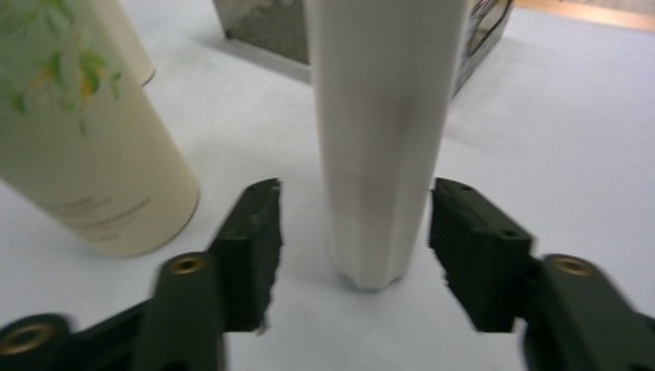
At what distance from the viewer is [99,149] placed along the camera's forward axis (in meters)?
0.154

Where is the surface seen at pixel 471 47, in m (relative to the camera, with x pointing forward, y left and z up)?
(0.256, -0.111, 0.106)

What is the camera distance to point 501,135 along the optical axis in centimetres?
25.1

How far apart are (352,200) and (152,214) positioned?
0.414 feet

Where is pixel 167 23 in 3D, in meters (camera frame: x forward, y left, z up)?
(0.402, 0.192, 0.194)

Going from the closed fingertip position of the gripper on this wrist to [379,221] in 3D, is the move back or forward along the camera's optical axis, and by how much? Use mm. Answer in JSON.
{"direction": "forward", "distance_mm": 32}

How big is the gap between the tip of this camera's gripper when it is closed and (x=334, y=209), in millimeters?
38

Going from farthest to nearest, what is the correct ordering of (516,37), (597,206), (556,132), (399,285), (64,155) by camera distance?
(516,37) > (556,132) > (597,206) > (399,285) > (64,155)

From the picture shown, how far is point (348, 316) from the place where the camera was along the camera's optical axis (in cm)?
18.1

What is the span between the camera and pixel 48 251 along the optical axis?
220 millimetres

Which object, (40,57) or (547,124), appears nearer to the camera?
(40,57)

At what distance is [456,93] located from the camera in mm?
280

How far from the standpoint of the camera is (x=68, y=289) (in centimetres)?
20.1

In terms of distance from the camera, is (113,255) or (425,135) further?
(113,255)

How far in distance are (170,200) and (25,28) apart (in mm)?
108

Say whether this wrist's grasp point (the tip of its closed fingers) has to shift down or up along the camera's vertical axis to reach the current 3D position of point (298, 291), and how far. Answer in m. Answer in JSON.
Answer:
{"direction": "down", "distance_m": 0.054}

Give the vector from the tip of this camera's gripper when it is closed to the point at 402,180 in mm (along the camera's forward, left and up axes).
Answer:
(14, -19, 8)

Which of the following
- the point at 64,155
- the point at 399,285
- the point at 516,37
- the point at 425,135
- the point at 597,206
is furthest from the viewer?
the point at 516,37

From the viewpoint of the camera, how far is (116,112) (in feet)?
0.506

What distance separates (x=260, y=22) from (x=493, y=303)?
31.9cm

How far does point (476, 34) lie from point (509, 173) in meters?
0.107

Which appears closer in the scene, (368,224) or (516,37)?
(368,224)

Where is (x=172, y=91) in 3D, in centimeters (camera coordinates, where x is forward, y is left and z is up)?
(31.7, 14.6, 8.8)

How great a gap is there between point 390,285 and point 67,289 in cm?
19.3

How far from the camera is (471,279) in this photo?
0.077 meters

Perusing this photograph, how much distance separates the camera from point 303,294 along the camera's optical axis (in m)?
0.190

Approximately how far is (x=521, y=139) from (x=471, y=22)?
0.301ft
